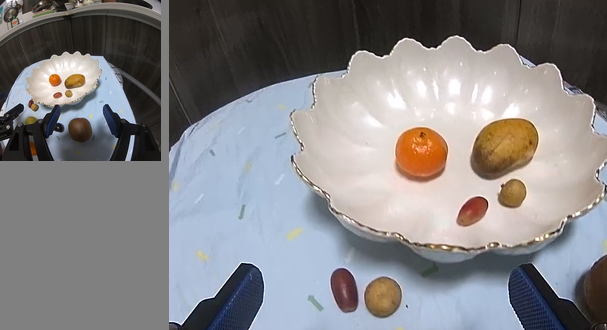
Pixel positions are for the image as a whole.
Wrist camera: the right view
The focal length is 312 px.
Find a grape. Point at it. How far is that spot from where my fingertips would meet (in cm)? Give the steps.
Where the fingertips would meet: pixel (385, 260), depth ≈ 13.1 cm
Grape: pixel (472, 210), depth ≈ 23.7 cm
Ahead = object depth - fingertip depth = 23.7 - 13.1 = 10.6 cm
Right of the fingertips ≈ 6.9 cm
Down from the fingertips ≈ -1.0 cm
Straight-line distance = √(ahead² + right² + down²) = √(10.6² + 6.9² + (-1.0)²) = 12.7 cm
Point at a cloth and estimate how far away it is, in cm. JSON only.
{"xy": [228, 189], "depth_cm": 29.5}
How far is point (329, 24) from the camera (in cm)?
61.7
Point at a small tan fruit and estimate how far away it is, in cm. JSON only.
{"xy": [512, 192], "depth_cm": 24.2}
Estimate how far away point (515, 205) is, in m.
0.24
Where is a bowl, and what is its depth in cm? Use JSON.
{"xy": [338, 118], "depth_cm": 30.8}
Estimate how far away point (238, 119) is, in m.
0.38
